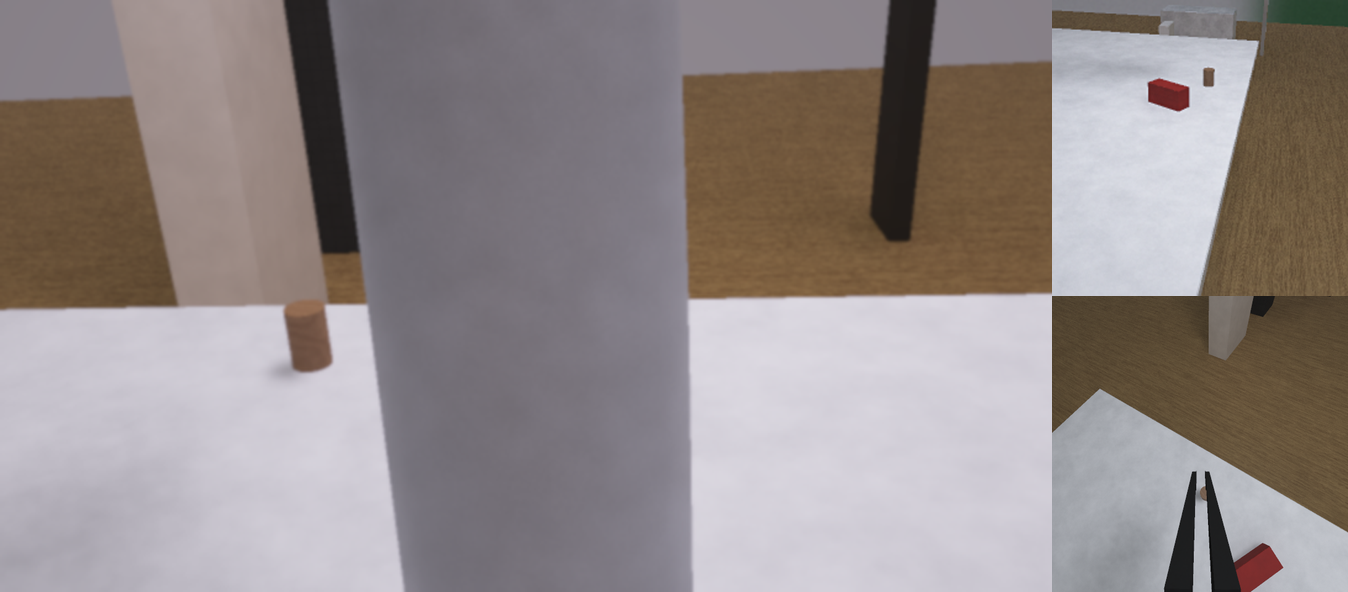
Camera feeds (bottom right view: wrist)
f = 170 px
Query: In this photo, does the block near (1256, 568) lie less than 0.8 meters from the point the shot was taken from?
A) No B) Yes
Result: B) Yes
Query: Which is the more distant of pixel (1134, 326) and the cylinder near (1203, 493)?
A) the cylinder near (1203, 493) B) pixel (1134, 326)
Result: B) pixel (1134, 326)
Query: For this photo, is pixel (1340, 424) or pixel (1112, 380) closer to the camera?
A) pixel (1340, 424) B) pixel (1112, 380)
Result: A) pixel (1340, 424)
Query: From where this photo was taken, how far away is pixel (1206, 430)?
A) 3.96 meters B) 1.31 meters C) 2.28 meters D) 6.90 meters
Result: B) 1.31 meters
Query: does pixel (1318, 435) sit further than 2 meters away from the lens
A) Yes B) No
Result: B) No
